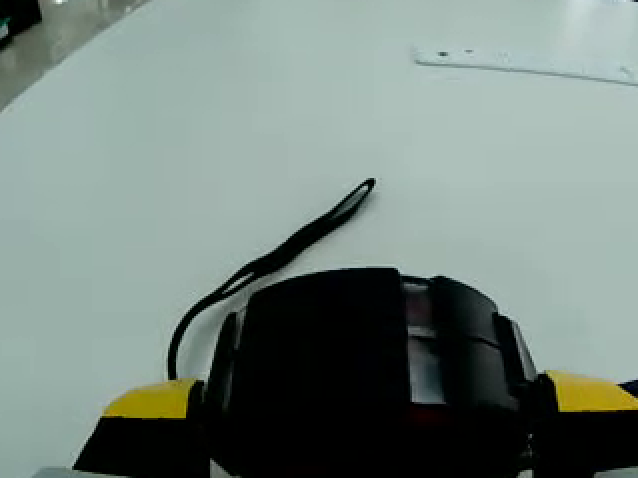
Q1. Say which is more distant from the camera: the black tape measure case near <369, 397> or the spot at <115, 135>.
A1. The spot at <115, 135> is further.

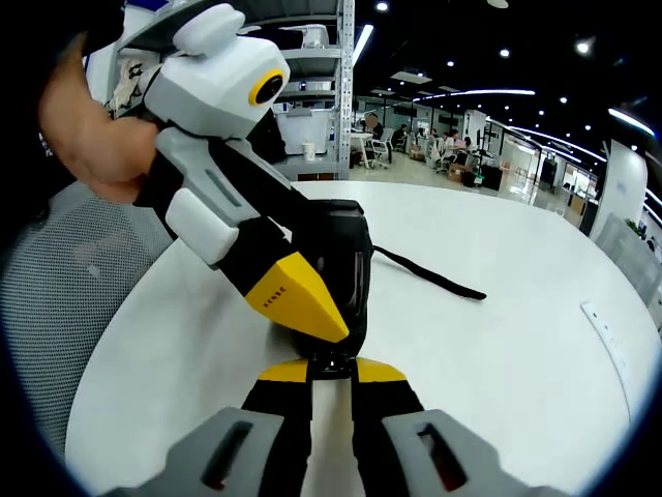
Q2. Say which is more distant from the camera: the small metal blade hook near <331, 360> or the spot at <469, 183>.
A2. The spot at <469, 183> is further.

